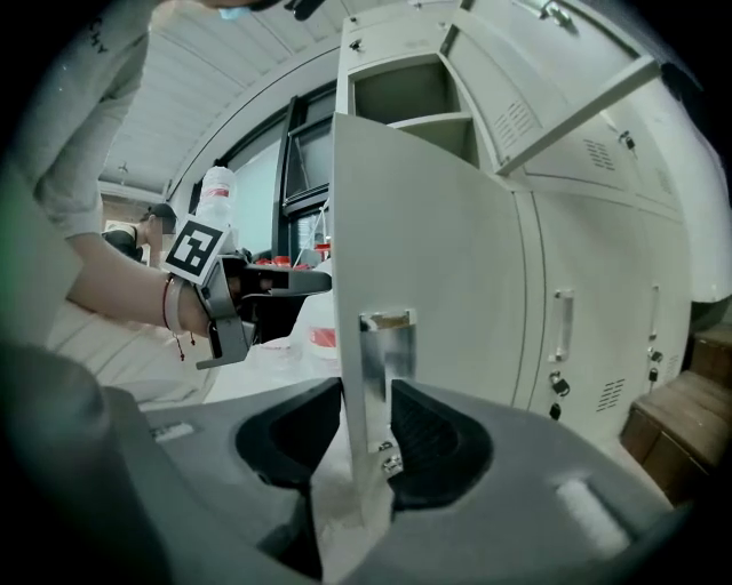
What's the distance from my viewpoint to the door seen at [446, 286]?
126 mm
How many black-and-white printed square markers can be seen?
There is one printed square marker.
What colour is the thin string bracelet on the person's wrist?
The string bracelet is red.
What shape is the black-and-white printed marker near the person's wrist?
The marker is square.
